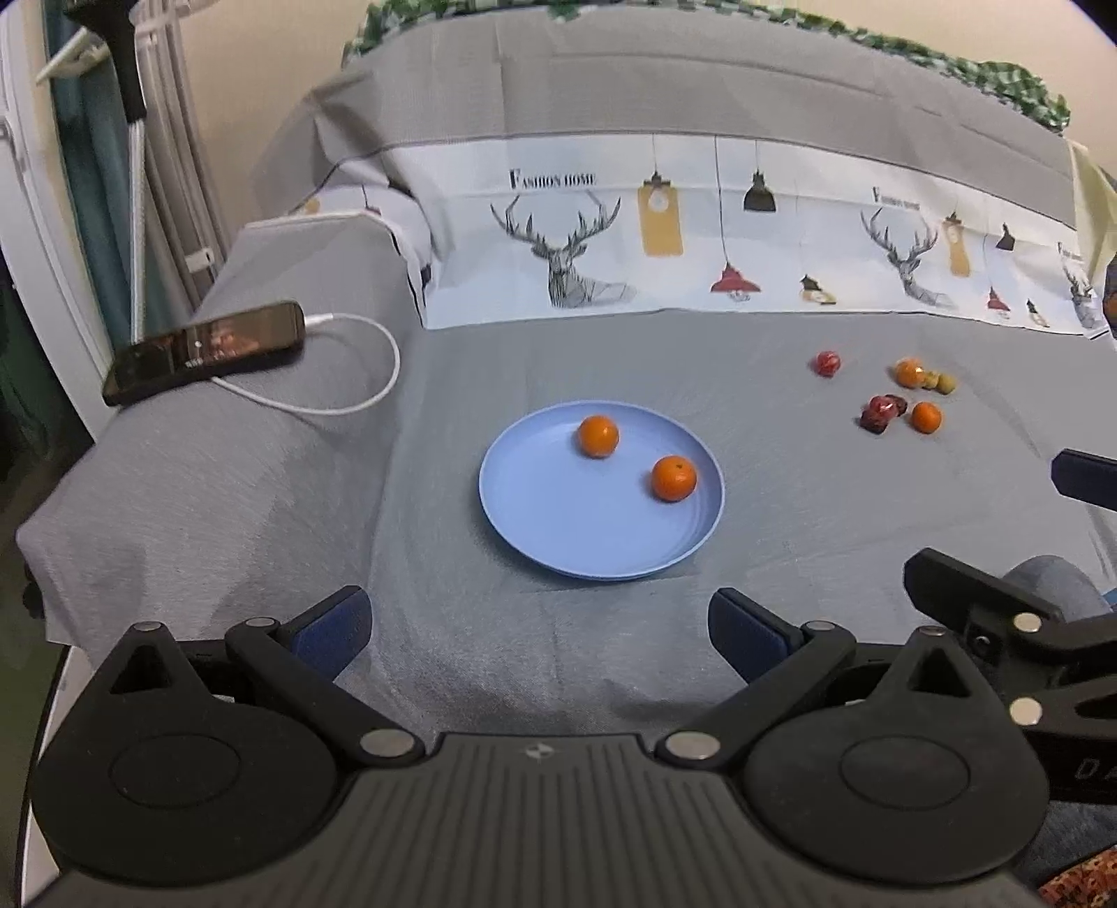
Question: Would the blue plate at <579, 515> make it through a 30 centimetres-wide passage? Return a boolean.
Answer: True

Question: What is the depth value of the blue plate at <579, 515> (cm)?
Answer: 42.0 centimetres.

Question: Tell me the distance from the viewpoint to the red fruit at <828, 360>. (in cm)
Answer: 54.9 centimetres.

